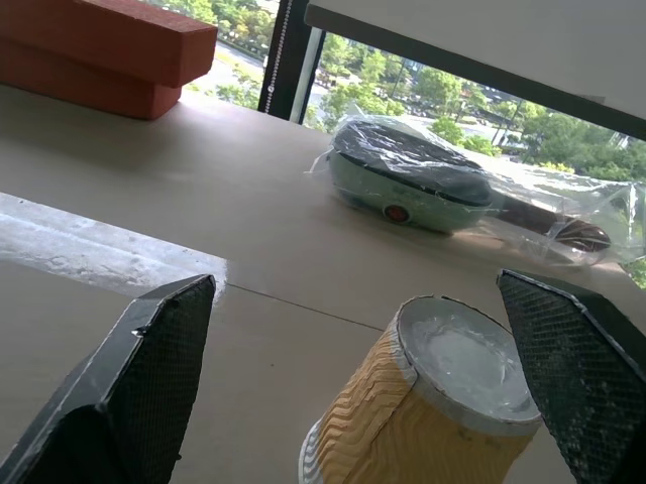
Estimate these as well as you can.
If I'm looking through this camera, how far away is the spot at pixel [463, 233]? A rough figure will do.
Approx. 37 centimeters.
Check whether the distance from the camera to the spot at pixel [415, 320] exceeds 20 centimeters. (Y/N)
N.
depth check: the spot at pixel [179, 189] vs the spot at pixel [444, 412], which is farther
The spot at pixel [179, 189].
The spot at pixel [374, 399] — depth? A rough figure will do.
Approx. 13 centimeters.
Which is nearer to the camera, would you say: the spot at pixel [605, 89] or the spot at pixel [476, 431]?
The spot at pixel [476, 431].
